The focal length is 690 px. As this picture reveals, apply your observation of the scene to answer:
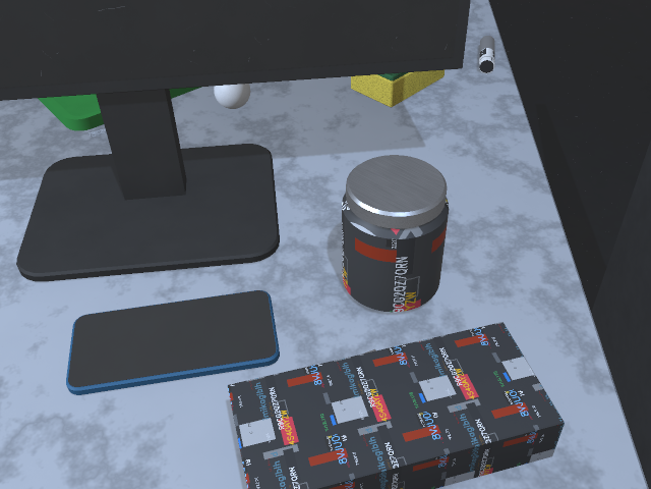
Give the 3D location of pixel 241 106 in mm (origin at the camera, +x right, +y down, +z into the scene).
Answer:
(-92, -152, 765)

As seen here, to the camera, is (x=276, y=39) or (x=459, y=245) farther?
(x=459, y=245)

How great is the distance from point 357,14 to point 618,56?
94.54 inches

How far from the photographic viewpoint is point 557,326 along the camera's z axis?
526mm

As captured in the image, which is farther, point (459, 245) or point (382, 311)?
point (459, 245)

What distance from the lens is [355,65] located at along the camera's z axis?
1.846ft

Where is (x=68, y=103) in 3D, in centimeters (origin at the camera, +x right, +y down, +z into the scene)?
(-28.8, -15.8, 78.3)

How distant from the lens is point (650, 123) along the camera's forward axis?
7.403ft

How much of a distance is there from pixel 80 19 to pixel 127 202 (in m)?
0.176

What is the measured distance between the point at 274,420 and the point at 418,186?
19.1cm

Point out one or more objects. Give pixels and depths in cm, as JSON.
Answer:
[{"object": "jar", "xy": [394, 232], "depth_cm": 48.4}, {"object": "battery", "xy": [486, 54], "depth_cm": 81.9}, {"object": "monitor", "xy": [138, 111], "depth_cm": 58.0}, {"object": "phone", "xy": [171, 341], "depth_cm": 51.4}]

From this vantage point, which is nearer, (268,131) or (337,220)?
(337,220)

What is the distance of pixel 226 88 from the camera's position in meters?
0.744

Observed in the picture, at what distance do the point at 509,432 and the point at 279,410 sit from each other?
140 millimetres

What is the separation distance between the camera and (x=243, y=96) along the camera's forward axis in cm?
75.2

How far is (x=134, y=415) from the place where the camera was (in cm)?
47.7

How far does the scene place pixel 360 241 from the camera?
499 mm

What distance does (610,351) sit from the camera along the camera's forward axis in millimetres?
1345
